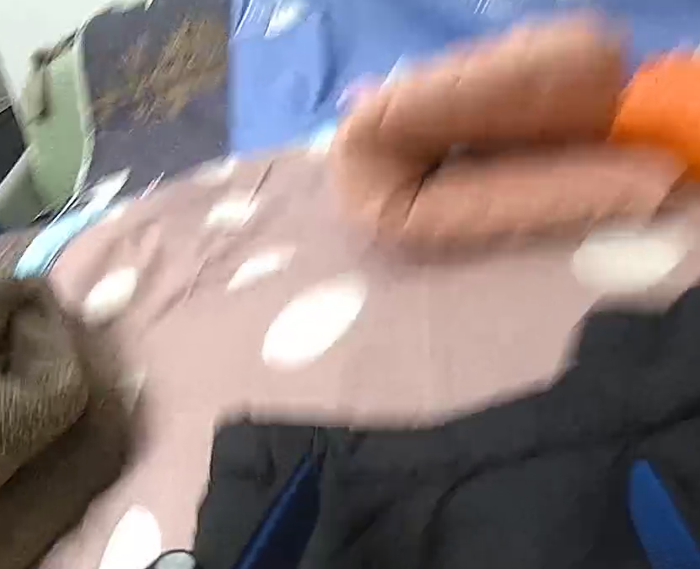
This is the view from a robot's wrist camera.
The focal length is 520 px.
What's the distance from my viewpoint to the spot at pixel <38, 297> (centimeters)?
approximately 41.6 cm
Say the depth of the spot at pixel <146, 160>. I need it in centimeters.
approximately 104.9 cm
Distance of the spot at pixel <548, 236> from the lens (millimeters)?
approximately 319 mm
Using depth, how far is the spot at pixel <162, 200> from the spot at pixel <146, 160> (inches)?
approximately 17.6 in
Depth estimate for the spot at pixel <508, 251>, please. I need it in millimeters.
approximately 321 mm
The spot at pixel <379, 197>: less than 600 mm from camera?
yes
